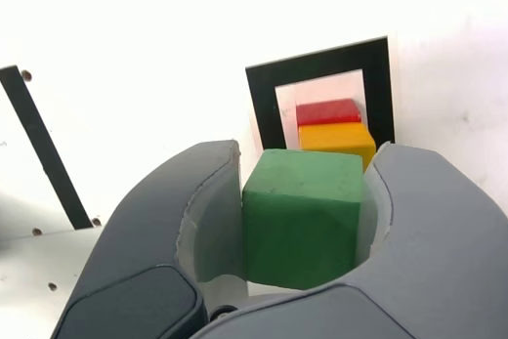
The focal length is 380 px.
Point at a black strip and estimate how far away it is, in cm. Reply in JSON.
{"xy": [10, 76], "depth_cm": 29.5}
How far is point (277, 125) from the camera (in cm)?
28.7
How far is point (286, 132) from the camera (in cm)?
28.8
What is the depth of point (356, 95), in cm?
27.0
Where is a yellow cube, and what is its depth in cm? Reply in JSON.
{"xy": [351, 139], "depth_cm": 21.7}
